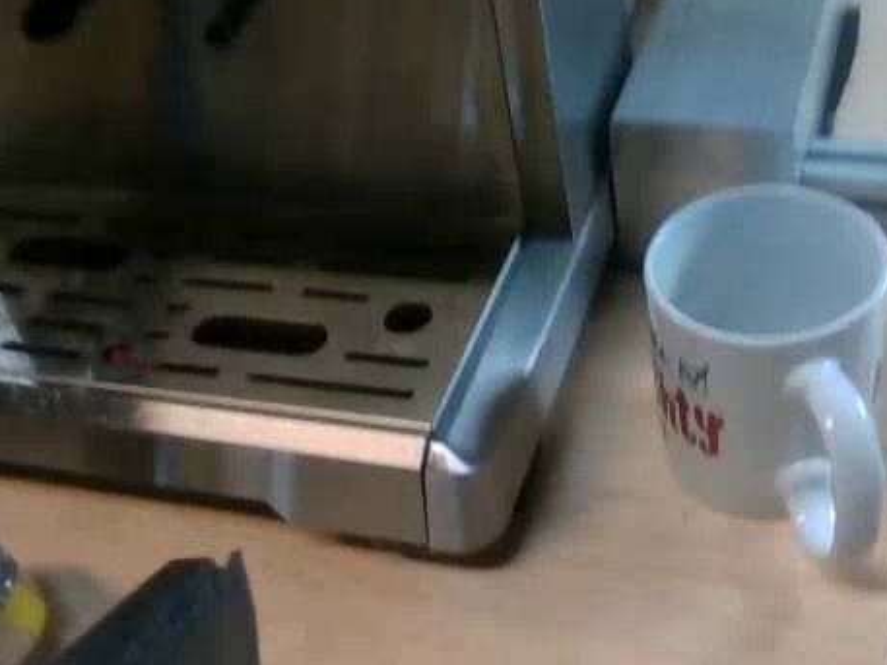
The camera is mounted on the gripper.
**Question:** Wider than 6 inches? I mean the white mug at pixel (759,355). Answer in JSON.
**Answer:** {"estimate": false}

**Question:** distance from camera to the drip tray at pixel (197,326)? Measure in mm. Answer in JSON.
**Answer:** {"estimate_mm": 468}

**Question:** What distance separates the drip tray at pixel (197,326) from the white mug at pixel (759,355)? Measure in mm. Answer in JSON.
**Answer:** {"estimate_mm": 226}

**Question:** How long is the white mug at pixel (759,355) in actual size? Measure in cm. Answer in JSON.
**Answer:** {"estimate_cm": 12.1}

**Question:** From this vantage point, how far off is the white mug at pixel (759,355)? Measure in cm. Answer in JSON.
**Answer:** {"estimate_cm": 37.2}

